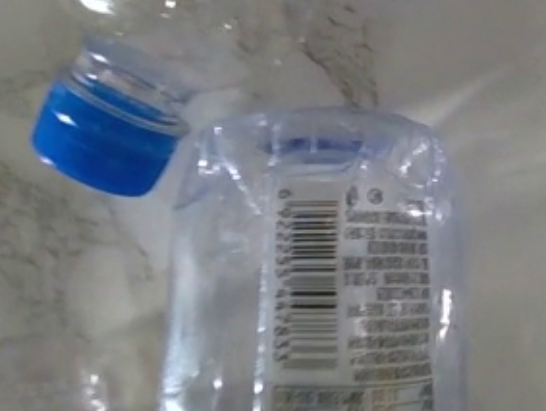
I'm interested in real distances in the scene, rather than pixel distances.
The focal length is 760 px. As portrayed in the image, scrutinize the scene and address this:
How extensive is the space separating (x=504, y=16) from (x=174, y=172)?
0.088 meters

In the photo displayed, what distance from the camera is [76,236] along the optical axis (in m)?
0.205

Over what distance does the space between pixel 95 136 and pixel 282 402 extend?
0.075 metres

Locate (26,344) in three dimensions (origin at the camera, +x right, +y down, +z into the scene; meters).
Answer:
(-0.058, 0.033, 0.189)

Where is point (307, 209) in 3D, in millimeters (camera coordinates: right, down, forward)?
(6, 0, 119)

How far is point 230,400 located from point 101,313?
88 mm

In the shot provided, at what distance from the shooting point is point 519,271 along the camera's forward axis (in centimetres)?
15.2

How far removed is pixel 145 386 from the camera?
192 mm

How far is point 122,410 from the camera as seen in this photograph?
0.194 meters

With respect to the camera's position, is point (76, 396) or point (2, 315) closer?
point (76, 396)

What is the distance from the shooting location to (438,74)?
0.535ft

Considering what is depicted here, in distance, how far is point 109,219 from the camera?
20.1 cm

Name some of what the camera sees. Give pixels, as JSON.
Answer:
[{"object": "clear bottle", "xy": [315, 369]}]

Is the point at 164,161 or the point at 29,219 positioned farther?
the point at 29,219

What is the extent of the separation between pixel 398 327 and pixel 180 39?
0.244ft

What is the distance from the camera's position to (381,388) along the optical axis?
0.115 meters

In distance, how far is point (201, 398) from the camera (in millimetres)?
124

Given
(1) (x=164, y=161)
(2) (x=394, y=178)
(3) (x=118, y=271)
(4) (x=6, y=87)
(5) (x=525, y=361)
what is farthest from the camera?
(4) (x=6, y=87)
